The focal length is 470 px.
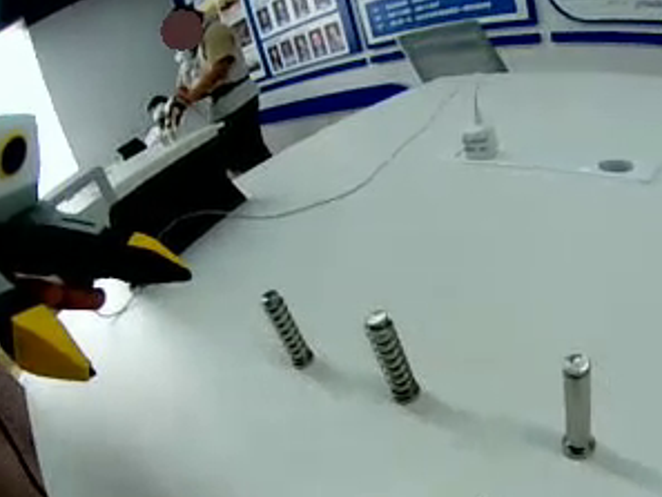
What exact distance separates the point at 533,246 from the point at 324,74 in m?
3.197

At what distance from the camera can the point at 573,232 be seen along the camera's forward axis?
1.135 feet

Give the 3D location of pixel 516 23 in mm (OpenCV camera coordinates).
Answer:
(824, -1195, 2077)

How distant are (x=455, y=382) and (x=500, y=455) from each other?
0.199ft

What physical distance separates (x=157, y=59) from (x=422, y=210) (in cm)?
460.6

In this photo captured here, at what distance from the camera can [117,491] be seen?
28.7cm

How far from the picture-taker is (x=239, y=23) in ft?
11.987

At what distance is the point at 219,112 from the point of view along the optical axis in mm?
2448

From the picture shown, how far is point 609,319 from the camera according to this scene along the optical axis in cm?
24.8

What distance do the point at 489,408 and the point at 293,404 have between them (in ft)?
0.420

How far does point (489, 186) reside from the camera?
1.566 ft

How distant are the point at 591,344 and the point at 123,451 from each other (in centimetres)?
34.8

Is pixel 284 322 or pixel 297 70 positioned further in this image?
pixel 297 70

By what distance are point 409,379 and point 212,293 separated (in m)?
0.300

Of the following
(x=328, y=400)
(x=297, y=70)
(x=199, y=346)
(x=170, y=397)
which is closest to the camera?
(x=328, y=400)

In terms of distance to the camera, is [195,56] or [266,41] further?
[266,41]

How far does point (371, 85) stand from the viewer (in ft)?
9.937

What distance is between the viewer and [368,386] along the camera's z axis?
0.913 feet

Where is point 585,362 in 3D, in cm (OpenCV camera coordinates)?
(9.8, 4.3, 15.9)

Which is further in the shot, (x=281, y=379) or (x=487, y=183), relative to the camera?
(x=487, y=183)

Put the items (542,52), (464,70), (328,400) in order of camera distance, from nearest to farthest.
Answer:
(328,400)
(464,70)
(542,52)

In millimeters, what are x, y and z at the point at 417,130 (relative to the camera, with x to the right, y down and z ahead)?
(137, -204, 778)

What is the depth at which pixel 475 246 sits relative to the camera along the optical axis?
37.8cm
